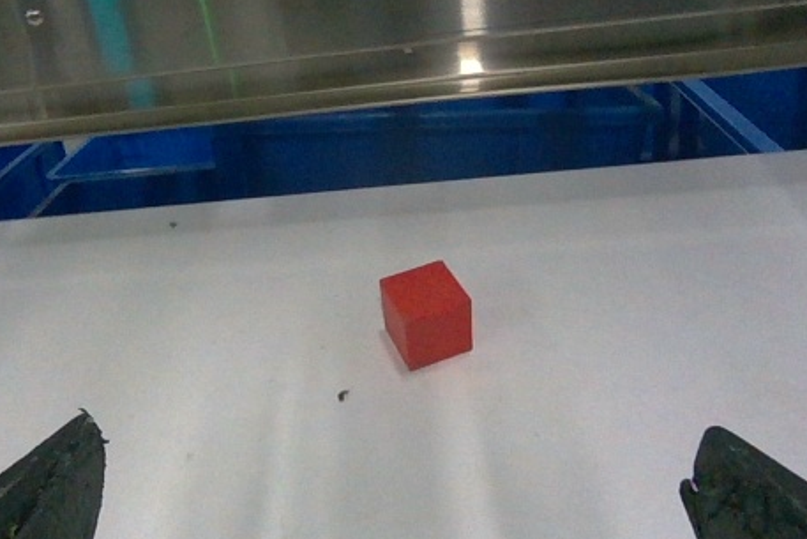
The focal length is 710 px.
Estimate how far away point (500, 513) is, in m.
0.289
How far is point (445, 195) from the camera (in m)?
0.474
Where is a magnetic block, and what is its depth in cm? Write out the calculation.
Location: (426, 304)
Opposite edges: (413, 268), (442, 357)
Apparent size = √((442 - 413)² + (357 - 268)²) = 94 px
True size ≈ 4.7 cm
Depth = focal length · true size / apparent size = 710 · 4.7 / 94 = 35.5 cm
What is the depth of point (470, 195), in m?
0.470
